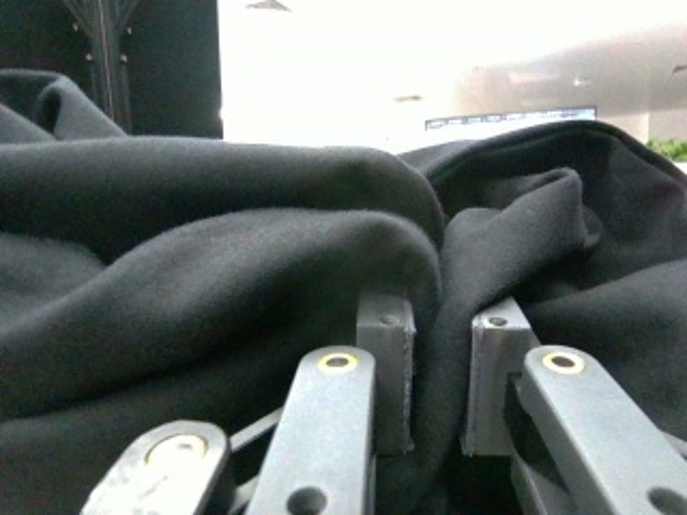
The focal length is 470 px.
**Question:** Check: the spot at <471, 232> nearer than 4 cm to camera? (yes/no)
**Answer:** No.

**Question:** Measure the straight-line distance from the spot at <237, 290> to the spot at <61, 192>. (Unit: cm) Digits only.
**Answer:** 4.0

**Question:** Tell me the distance from the viewpoint to the spot at <593, 481>. (Unit: cm) Digits only.
**Answer:** 4.8

